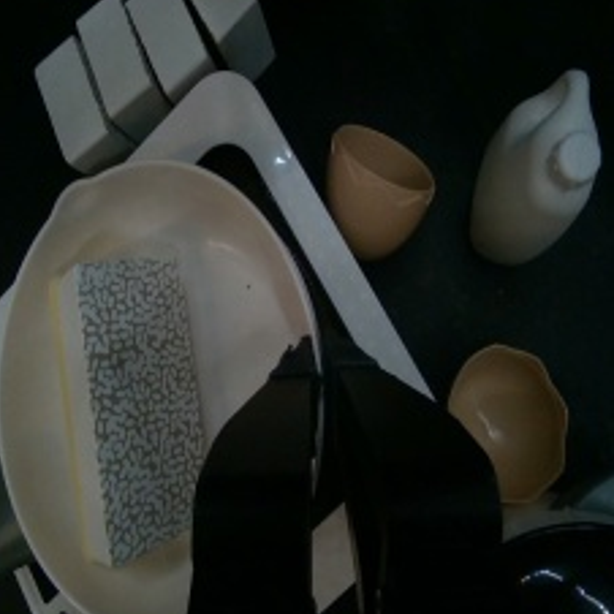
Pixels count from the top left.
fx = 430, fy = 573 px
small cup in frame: yes
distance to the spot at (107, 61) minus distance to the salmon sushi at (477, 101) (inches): salmon sushi not found
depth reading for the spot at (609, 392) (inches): 7.6
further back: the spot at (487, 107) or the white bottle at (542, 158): spot at (487, 107)
